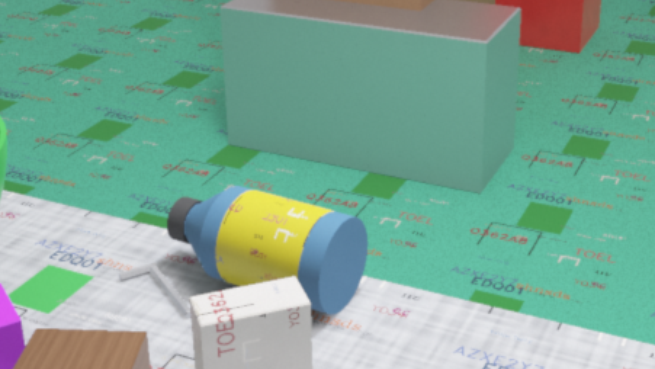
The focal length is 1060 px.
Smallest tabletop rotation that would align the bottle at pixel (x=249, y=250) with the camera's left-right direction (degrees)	30
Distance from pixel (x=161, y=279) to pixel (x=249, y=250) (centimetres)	8
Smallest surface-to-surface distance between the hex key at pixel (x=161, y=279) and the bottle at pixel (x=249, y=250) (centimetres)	2
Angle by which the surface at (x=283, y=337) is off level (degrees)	90
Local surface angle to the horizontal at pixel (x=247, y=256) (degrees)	76
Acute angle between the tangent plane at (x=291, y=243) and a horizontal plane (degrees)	47
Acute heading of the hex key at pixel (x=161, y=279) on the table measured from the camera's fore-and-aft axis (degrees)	29
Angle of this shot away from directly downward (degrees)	63
